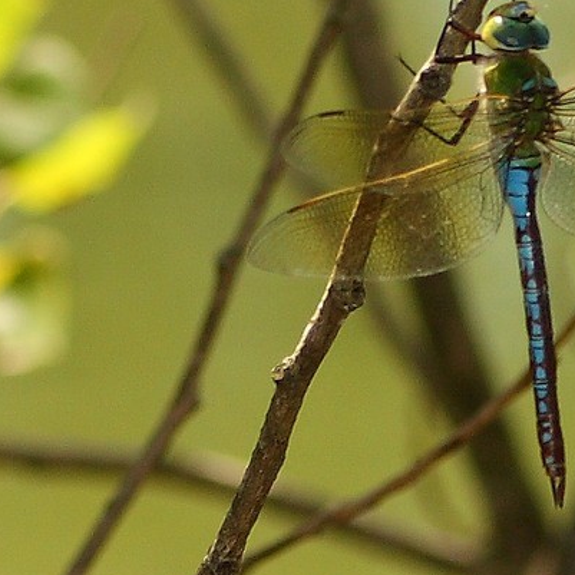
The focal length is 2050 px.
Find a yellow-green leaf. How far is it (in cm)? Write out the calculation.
Position in the image: (76, 161)
Edges: (15, 201), (144, 115)
Size in pixels = sqrt((144 - 15)^2 + (201 - 115)^2) = 155 px
Real size ≈ 2.6 cm
Depth = focal length * real size / size in pixels = 2050 * 2.6 / 155 = 34.4 cm
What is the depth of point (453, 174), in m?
0.306
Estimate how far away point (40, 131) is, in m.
0.349
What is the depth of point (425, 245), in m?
0.300
